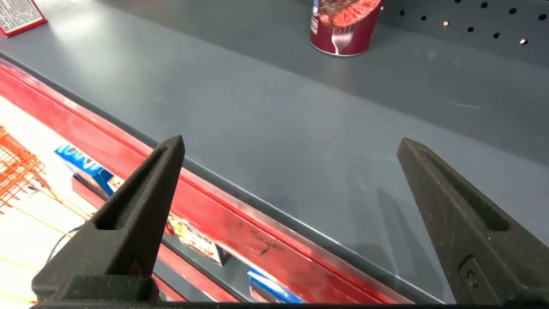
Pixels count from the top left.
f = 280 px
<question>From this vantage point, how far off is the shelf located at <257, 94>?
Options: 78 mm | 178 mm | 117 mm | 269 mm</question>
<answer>269 mm</answer>
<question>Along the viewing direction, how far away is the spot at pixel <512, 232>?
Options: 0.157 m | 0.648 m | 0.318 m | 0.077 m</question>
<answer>0.077 m</answer>
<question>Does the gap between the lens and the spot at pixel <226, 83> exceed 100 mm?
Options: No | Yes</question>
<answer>Yes</answer>
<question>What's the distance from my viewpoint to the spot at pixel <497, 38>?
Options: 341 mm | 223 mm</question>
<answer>341 mm</answer>
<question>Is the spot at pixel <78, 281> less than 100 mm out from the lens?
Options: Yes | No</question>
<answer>Yes</answer>
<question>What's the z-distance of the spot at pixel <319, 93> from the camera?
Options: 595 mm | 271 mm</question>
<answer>271 mm</answer>
